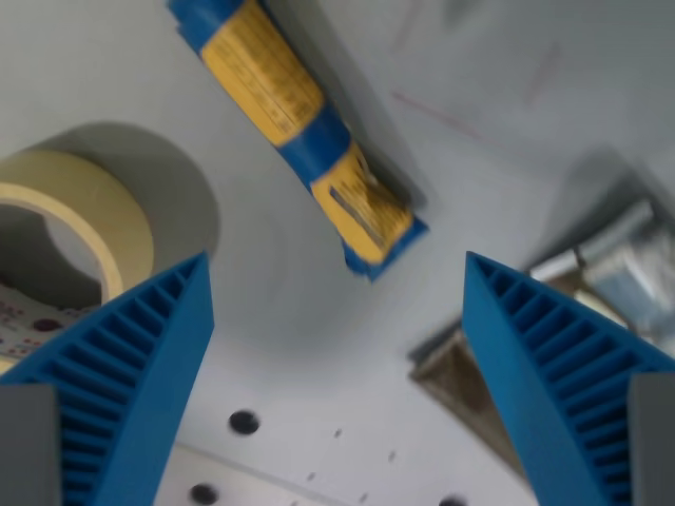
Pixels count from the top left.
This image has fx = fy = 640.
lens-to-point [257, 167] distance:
31 cm
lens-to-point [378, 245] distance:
29 cm
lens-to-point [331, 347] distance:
35 cm
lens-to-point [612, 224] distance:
31 cm
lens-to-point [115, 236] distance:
29 cm
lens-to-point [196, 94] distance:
30 cm
